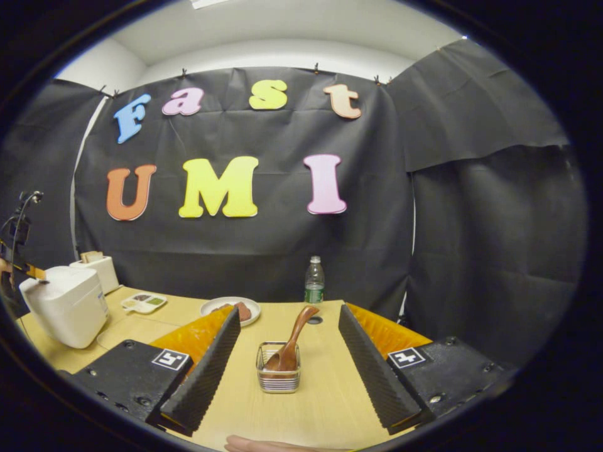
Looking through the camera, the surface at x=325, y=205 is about eighty-five centimetres away.
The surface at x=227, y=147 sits eighty-three centimetres from the camera.
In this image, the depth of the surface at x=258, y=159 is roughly eighty-five centimetres.
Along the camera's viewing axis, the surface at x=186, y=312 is fifty-six centimetres out.
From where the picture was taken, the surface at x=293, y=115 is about eighty-seven centimetres away.
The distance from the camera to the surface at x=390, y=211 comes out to eighty-seven centimetres.
